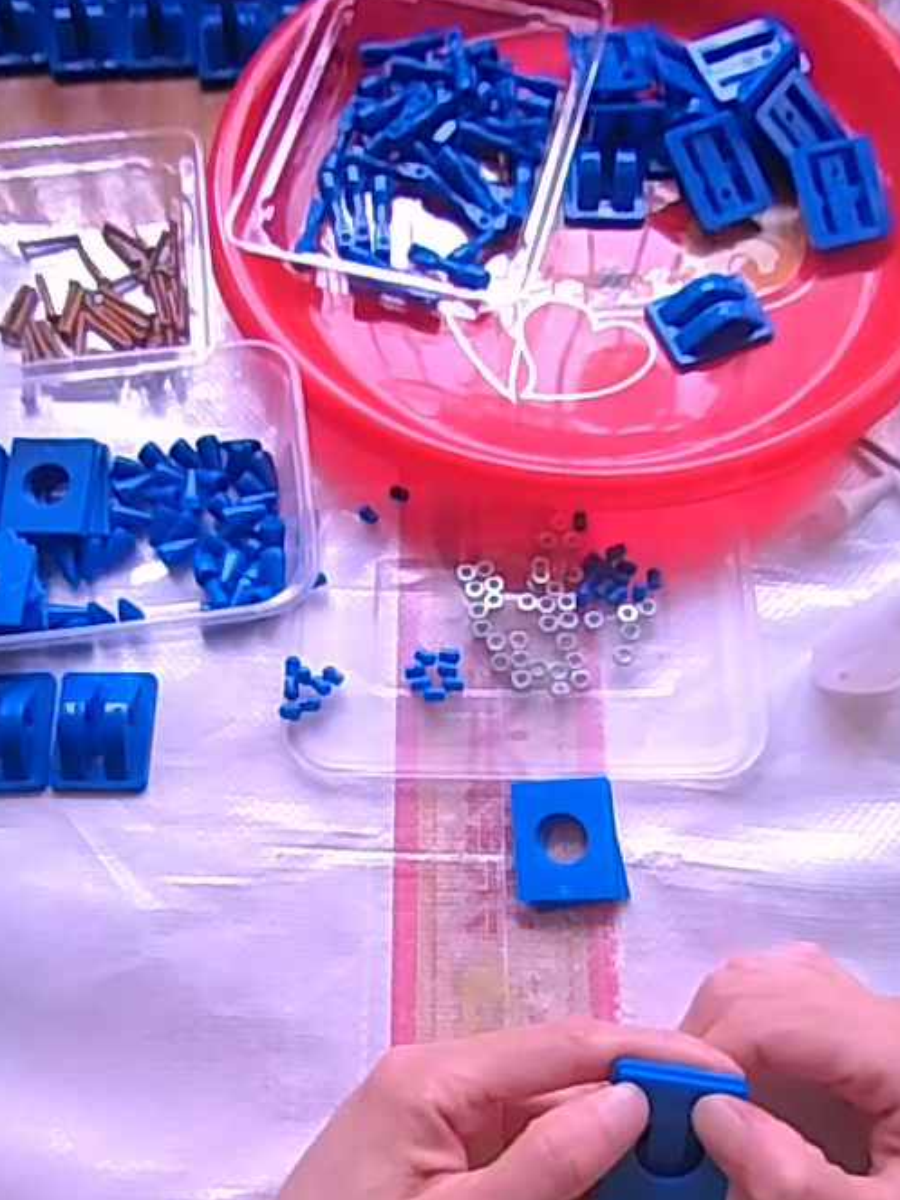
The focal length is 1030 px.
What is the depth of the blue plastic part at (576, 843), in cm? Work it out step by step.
Endpoints: (569, 777), (569, 908)
Real span ~ 4.4 cm
Span in pixels = 908 - 777 = 131 px
Depth = focal length * real span / span in pixels = 1030 * 4.4 / 131 = 34.6 cm
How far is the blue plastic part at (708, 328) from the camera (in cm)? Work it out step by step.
Endpoints: (657, 341), (758, 298)
Real span ~ 4.4 cm
Span in pixels = sqrt((758 - 657)**2 + (341 - 298)**2) = 110 px
Depth = focal length * real span / span in pixels = 1030 * 4.4 / 110 = 41.2 cm
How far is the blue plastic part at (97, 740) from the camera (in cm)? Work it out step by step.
Endpoints: (103, 672), (104, 794)
Real span ~ 4.3 cm
Span in pixels = sqrt((104 - 103)**2 + (794 - 672)**2) = 122 px
Depth = focal length * real span / span in pixels = 1030 * 4.3 / 122 = 36.3 cm
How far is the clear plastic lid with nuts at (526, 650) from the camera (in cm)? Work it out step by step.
Endpoints: (286, 736), (768, 736)
Real span ~ 17.5 cm
Span in pixels = 768 - 286 = 482 px
Depth = focal length * real span / span in pixels = 1030 * 17.5 / 482 = 37.4 cm
